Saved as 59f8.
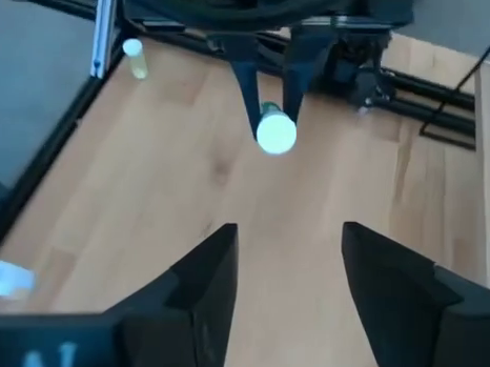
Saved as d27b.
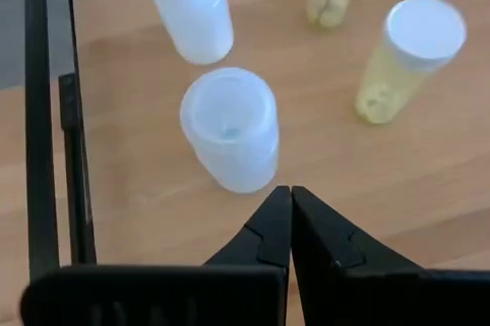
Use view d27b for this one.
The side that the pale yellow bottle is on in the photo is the right.
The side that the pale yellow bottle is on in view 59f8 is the left.
